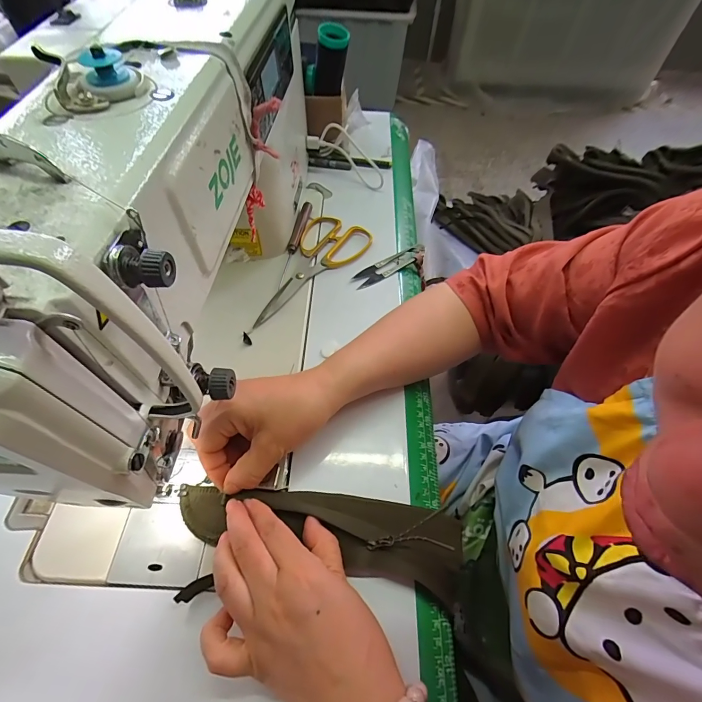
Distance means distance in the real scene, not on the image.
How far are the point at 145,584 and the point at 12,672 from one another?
3.22 inches

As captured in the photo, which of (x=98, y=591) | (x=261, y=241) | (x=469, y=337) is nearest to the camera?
(x=98, y=591)

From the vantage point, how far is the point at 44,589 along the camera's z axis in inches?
10.15

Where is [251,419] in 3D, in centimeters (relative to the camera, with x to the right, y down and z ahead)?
(-7.1, 4.9, 26.4)

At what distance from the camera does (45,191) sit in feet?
0.488

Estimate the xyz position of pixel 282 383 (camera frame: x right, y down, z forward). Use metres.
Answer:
(-0.052, 0.025, 0.284)

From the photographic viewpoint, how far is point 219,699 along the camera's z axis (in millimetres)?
228

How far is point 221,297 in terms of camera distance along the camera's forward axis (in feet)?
1.280

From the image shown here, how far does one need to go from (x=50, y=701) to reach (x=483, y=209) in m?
1.026

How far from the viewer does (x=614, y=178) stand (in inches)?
32.71

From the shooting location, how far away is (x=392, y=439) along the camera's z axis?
32.6 cm

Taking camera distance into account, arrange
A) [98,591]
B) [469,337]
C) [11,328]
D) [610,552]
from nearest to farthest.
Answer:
[11,328]
[610,552]
[98,591]
[469,337]

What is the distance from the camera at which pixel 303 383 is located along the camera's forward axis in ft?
0.931

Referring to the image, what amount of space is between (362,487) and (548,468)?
5.73 inches

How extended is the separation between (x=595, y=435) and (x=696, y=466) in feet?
0.707

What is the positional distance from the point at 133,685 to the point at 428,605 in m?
0.197

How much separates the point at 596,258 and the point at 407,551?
25.2 centimetres

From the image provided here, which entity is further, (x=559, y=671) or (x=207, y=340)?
(x=207, y=340)

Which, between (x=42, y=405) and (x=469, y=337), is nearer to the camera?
(x=42, y=405)

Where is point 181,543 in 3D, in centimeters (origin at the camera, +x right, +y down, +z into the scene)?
(-12.8, 14.5, 27.8)

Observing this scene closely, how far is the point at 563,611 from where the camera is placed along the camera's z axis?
241 millimetres

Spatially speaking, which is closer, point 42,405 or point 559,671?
point 42,405

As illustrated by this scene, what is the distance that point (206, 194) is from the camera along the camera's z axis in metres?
0.217
